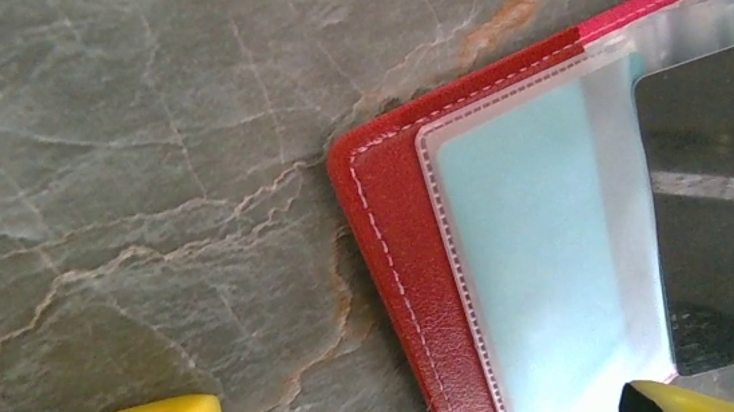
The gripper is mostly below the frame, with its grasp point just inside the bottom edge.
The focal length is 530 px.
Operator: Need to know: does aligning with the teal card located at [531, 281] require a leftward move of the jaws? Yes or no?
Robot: No.
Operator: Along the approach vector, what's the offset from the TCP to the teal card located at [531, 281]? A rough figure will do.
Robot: About 2 cm.
